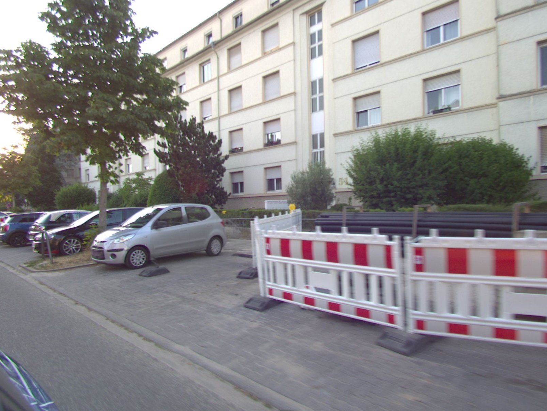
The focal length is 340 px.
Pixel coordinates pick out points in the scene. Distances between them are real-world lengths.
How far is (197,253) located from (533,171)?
35.5 ft

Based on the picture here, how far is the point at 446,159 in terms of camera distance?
1068 centimetres

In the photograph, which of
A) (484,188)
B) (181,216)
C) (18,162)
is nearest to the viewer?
(181,216)

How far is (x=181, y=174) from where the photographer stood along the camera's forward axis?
2081 centimetres

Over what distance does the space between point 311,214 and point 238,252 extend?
9.56 ft

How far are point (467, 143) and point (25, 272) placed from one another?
13.9 metres

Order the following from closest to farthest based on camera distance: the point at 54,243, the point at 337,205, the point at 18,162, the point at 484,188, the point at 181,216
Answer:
the point at 181,216, the point at 484,188, the point at 54,243, the point at 337,205, the point at 18,162

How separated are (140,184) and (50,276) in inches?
830

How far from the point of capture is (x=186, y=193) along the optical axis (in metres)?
22.0

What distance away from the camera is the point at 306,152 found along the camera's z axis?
67.7ft

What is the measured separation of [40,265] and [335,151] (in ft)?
46.6

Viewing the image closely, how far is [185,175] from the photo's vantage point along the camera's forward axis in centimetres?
2102

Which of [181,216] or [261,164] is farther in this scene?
[261,164]

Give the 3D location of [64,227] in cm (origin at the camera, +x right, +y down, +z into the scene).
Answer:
(-744, 75, 1250)

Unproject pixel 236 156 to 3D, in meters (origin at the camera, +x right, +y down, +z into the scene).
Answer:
(-2.71, -3.45, 24.99)

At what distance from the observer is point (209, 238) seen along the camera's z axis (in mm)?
9174

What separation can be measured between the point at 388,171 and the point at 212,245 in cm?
582

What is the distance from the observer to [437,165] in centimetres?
1037

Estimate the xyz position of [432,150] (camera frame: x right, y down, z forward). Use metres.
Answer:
(5.01, -1.67, 10.53)

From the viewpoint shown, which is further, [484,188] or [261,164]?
[261,164]

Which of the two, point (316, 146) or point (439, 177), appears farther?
point (316, 146)

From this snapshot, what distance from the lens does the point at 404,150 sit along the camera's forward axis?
34.3 ft

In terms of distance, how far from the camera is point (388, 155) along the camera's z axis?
34.8 feet
